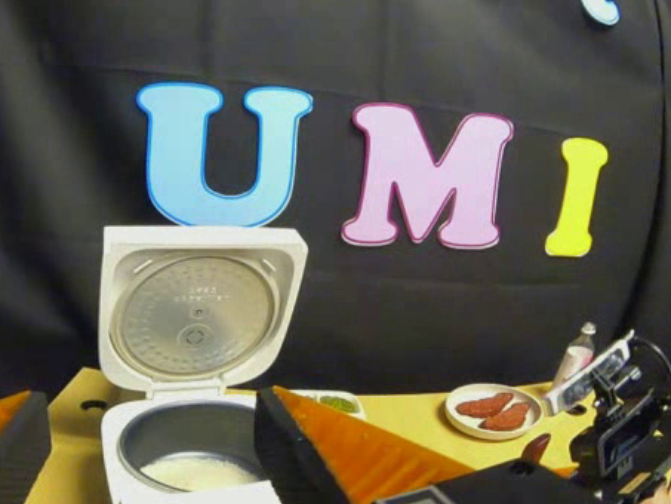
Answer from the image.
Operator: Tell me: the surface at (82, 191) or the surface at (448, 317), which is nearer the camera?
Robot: The surface at (82, 191).
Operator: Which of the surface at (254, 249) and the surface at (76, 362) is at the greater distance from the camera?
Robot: The surface at (76, 362).
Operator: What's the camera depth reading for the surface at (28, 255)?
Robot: 835 millimetres.
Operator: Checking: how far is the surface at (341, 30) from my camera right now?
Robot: 876 millimetres.
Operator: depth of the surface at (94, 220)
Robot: 859 millimetres.
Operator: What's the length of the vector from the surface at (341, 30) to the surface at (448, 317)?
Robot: 731 millimetres.
